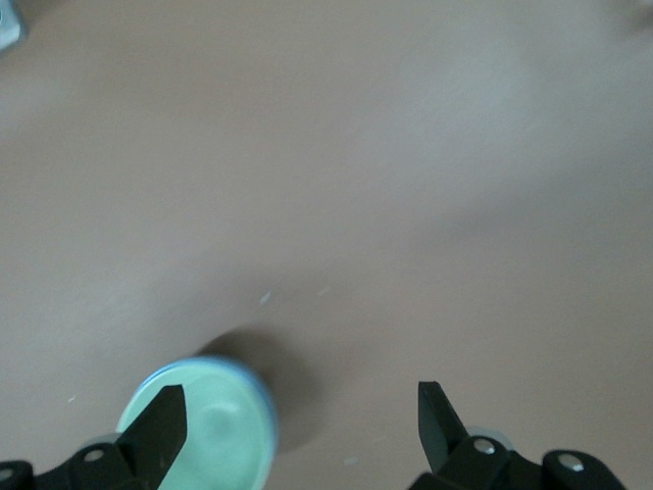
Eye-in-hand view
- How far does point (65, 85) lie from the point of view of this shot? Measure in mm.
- 378mm
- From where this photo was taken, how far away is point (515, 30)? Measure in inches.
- 13.7in
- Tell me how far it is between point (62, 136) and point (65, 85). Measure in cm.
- 4.9cm
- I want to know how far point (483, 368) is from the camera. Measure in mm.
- 376mm
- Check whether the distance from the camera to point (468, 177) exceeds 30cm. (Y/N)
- Y
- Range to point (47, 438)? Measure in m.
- 0.414m
